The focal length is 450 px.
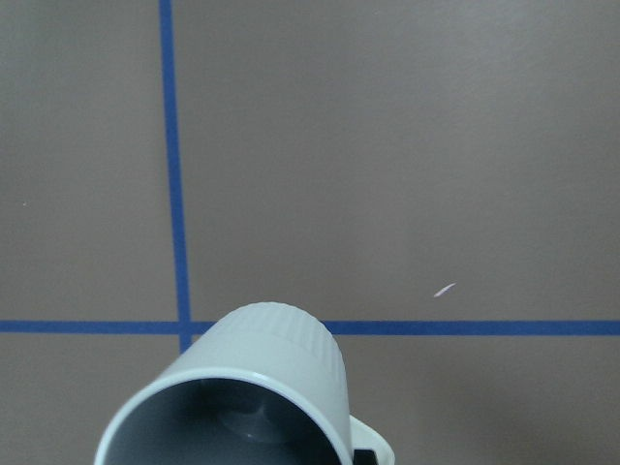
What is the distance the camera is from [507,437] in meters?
0.302

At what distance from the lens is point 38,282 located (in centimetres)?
36.0

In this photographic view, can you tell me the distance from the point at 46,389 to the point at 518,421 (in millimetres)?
358

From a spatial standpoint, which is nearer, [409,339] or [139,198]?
[409,339]

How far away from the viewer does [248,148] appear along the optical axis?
1.078ft

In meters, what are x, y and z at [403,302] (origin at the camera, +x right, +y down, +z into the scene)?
(0.064, 0.050, 0.312)

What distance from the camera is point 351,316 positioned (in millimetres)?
318

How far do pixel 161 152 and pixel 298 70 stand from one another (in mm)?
120

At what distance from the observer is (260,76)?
12.83 inches

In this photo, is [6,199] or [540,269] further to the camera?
[6,199]

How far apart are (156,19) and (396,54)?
0.183 m

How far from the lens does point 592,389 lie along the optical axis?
0.292 m

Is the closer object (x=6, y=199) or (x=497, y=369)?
(x=497, y=369)

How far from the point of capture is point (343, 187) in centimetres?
31.7

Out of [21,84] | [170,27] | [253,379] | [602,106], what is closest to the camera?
[253,379]

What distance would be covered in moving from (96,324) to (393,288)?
0.762 feet

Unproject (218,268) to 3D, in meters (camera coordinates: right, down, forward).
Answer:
(-0.069, 0.028, 0.334)

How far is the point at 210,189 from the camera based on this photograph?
0.334 meters

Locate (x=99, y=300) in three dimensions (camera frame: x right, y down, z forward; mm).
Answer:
(-166, 55, 351)

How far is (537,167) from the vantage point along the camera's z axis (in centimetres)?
29.6

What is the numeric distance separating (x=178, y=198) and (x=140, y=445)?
0.730ft

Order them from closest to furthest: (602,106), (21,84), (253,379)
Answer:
(253,379) → (602,106) → (21,84)

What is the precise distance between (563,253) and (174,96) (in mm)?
295
